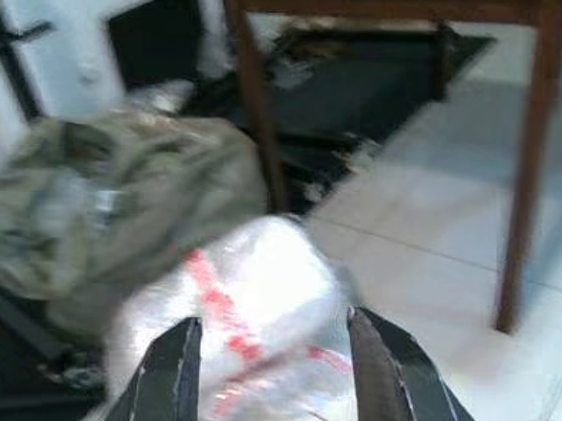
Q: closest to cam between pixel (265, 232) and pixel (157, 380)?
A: pixel (157, 380)
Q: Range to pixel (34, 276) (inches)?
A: 37.6
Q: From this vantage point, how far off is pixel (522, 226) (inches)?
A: 41.7
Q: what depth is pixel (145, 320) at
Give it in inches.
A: 40.4
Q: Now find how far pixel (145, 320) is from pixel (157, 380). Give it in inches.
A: 38.7
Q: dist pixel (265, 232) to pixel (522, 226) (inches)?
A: 17.8
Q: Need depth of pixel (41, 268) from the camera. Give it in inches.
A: 38.0
